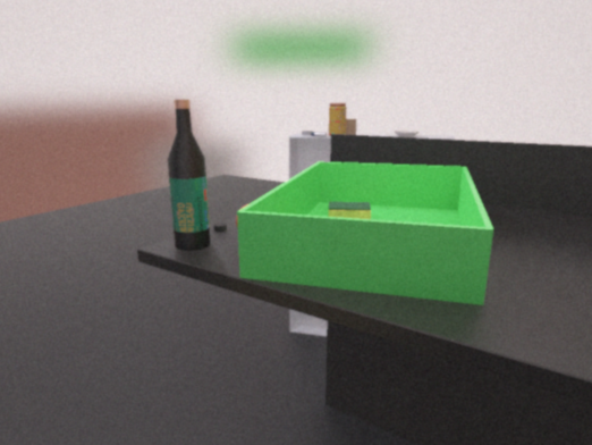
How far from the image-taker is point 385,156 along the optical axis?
4.824ft

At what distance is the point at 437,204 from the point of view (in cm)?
125.6

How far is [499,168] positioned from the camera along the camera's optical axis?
4.225ft

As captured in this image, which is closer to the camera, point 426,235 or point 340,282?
point 426,235

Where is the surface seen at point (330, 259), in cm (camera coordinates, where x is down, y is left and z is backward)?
(6.1, -5.7, -74.6)

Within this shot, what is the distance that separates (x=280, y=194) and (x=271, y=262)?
0.23 m

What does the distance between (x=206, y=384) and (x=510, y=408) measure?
1.22m

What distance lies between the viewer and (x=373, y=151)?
148.9cm

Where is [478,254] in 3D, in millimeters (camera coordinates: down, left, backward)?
(48, -269, -679)

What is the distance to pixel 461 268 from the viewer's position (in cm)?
69.2

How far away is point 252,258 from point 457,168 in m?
0.69

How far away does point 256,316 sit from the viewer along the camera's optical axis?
261.1cm

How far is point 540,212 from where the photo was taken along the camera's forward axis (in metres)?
1.23

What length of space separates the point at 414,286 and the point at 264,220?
10.38 inches

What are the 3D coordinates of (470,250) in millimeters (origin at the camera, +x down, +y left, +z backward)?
(41, -258, -681)

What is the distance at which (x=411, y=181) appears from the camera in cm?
125.9

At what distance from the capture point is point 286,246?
76.2cm

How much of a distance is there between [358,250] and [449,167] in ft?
2.01

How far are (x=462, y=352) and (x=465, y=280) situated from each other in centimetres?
13.6
